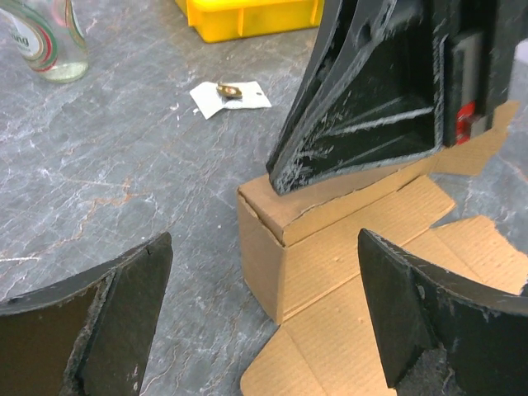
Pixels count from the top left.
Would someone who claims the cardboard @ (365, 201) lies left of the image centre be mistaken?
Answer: Yes.
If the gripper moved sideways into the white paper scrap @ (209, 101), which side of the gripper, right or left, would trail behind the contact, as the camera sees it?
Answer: Right.
